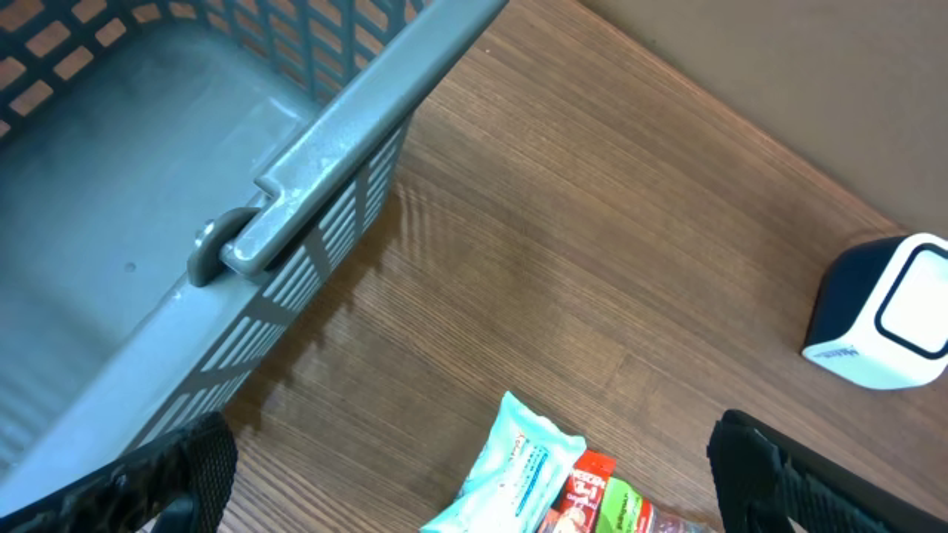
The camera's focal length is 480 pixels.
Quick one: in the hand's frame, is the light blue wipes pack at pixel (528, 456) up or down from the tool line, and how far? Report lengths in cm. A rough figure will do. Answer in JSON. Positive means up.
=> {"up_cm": -22}
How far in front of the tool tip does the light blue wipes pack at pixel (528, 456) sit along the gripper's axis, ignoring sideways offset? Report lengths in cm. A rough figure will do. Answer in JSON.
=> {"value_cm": 19}
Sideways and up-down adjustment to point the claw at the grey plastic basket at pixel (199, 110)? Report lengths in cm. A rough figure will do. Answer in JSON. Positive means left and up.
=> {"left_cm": 22, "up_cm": 2}
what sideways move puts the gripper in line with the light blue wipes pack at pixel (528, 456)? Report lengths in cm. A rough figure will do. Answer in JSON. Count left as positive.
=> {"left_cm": -4}
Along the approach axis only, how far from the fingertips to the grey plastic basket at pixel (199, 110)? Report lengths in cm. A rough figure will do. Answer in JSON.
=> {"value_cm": 32}
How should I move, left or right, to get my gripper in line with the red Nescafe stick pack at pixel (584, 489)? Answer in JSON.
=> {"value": "right"}
